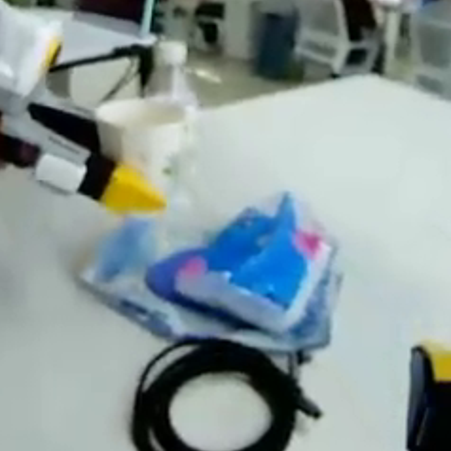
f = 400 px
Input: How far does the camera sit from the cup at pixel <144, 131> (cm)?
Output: 27.3 cm
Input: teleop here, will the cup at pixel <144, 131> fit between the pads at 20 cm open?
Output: yes
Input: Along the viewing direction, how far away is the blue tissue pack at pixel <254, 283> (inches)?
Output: 11.4 in
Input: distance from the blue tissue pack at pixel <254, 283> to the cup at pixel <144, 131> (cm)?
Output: 13.9 cm
